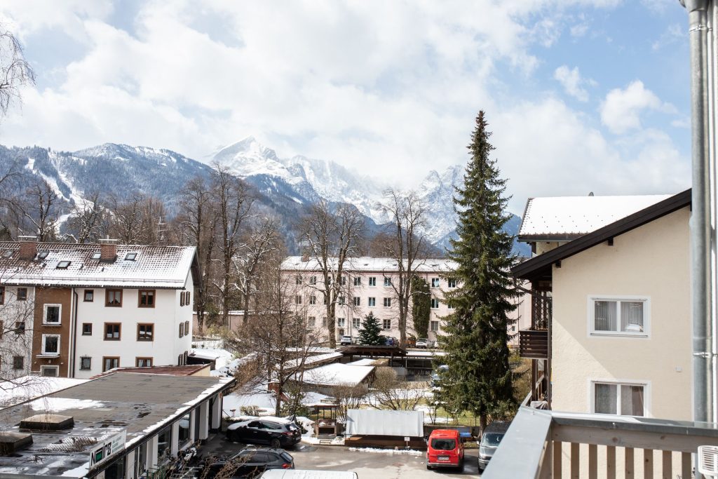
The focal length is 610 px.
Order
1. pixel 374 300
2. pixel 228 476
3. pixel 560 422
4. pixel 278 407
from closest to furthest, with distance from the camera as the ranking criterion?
pixel 560 422
pixel 228 476
pixel 278 407
pixel 374 300

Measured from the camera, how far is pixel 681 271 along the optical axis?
14.0 metres

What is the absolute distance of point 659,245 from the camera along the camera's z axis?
14.2 m

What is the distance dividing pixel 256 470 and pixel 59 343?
2212 cm

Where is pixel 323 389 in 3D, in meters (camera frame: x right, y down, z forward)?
(-2.23, 9.45, 38.62)

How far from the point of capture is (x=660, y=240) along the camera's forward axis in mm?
14211

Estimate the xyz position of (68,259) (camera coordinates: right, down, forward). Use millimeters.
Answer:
(-19390, 1357, 40906)

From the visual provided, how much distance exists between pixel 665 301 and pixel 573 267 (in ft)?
7.03

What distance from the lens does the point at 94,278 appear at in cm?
3928

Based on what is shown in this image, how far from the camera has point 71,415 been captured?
69.4 feet

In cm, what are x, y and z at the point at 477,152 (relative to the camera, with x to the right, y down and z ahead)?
(635, -464, 3275)

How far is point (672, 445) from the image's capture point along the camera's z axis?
11.3ft

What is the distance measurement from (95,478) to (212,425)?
14724 millimetres

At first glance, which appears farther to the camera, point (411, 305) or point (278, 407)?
point (411, 305)

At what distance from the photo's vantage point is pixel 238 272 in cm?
5753

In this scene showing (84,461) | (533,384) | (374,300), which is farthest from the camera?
(374,300)

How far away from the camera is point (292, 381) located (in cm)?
3612

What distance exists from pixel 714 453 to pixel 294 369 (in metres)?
32.4

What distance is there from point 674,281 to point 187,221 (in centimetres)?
5163

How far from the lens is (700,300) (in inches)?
235

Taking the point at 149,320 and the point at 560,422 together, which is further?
the point at 149,320

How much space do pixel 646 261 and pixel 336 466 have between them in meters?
15.6

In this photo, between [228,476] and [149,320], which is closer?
[228,476]
